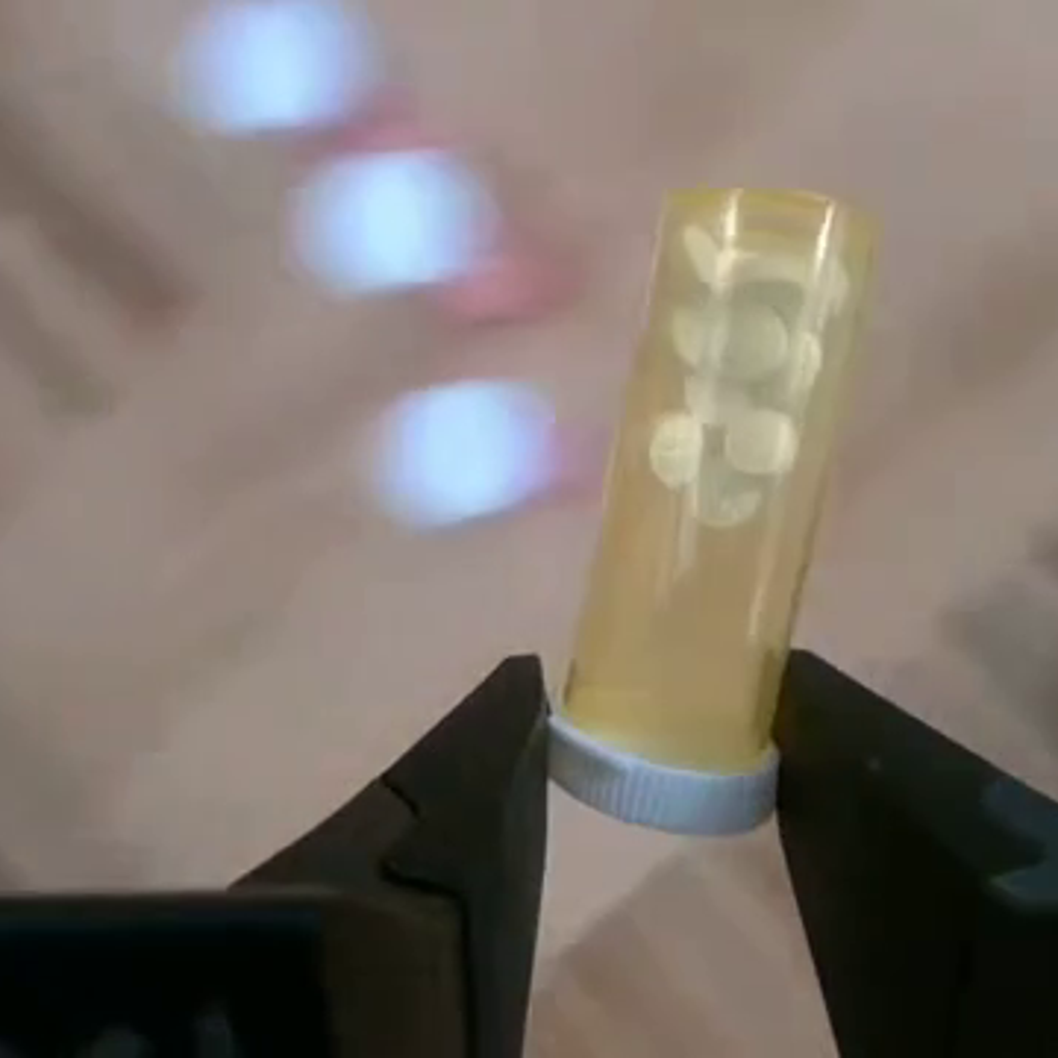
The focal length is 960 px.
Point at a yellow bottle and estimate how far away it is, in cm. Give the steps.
Location: (662, 753)
Endpoints: (652, 823), (772, 193)
Size in pixels = sqrt((772 - 652)^2 + (823 - 193)^2) = 641 px
Physical size ≈ 6.5 cm
Distance from the camera = focal length * physical size / size in pixels = 960 * 6.5 / 641 = 9.7 cm
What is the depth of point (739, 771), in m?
0.094
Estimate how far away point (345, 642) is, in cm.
25.1
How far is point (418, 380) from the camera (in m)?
0.243
